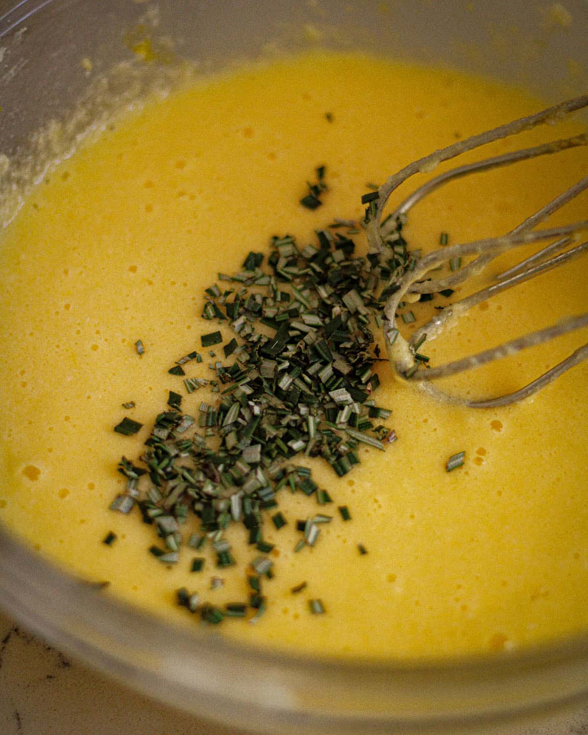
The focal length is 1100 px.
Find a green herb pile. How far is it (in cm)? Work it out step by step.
Location: (270, 405)
Endpoints: (179, 600), (370, 195)
Apparent size = √((370 − 179)² + (600 − 195)²) = 448 px
Real size ≈ 9.3 cm
Depth = focal length × real size / apparent size = 1100 × 9.3 / 448 = 22.8 cm
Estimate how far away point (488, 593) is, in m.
0.225
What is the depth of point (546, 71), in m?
0.277
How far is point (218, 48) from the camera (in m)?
0.278
